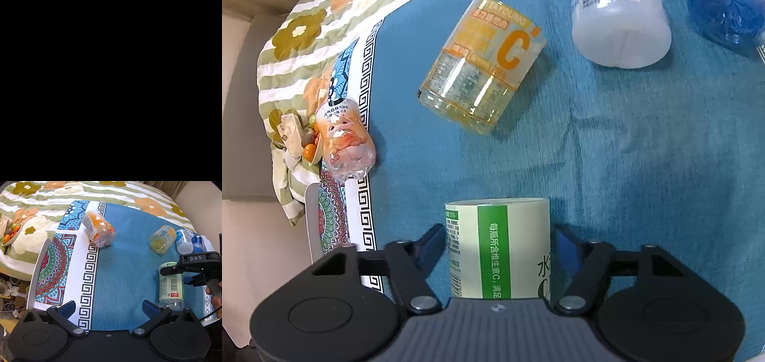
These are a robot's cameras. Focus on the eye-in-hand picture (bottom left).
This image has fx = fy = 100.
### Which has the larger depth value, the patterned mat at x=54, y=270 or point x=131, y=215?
Point x=131, y=215.

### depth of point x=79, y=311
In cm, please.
20.4 centimeters.

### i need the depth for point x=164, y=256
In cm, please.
27.8 centimeters.

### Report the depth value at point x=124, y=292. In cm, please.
23.1 centimeters.

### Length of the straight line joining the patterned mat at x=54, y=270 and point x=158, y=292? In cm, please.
26.1 centimeters.

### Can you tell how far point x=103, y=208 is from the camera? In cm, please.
30.7 centimeters.

